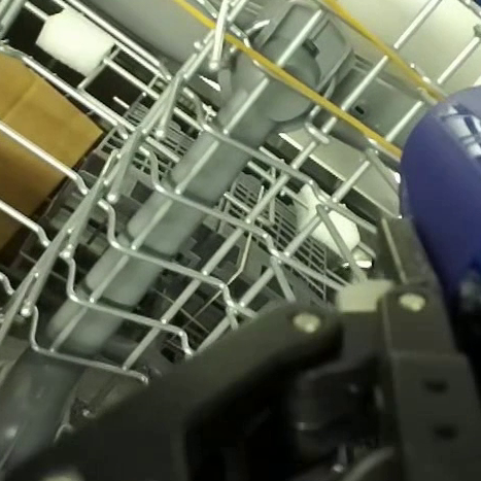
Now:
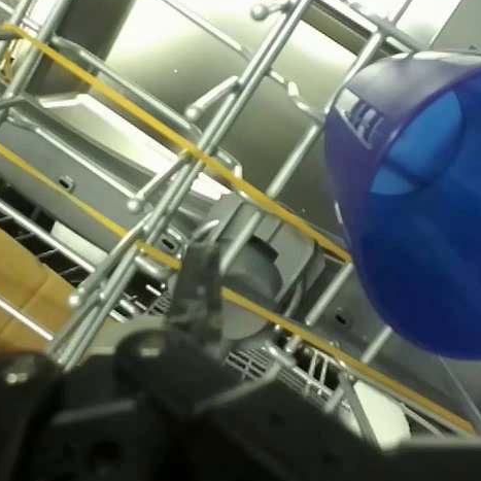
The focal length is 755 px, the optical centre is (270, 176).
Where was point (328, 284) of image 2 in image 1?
[355, 81]
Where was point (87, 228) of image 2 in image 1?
[137, 25]
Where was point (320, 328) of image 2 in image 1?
[348, 116]
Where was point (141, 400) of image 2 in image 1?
on the gripper
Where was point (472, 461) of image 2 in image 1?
on the gripper
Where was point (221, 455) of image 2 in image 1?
on the gripper
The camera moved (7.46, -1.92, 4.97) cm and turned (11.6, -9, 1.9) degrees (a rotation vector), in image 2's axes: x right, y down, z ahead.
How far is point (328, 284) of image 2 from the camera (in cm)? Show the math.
Match in image 1: (355, 81)
Lens distortion: small
Without the rotation = (355, 81) rotated by (-11.6, 9, -1.9) degrees = (477, 229)
Shift in x = 477 - 328 = 149 px
Pixels from centre = 477 - 270 = 207 px
Depth = (focal length * move right - pixels from centre * move ahead) / shift = (755 * 7.46 - 207 * 4.97) / 149 = (5632.3 - 1028.79) / 149 = 4603.51 / 149 = 30.9 cm
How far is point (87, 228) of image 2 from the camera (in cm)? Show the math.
Match in image 1: (137, 25)
Lens distortion: small
Without the rotation = (137, 25) rotated by (-11.6, 9, -1.9) degrees = (256, 184)
Shift in x = 256 - 87 = 169 px
Pixels from centre = 256 - 270 = -14 px
Depth = (focal length * move right - pixels from centre * move ahead) / shift = (755 * 7.46 - (-14) * 4.97) / 169 = (5632.3 - (-69.58)) / 169 = 5701.88 / 169 = 33.7 cm
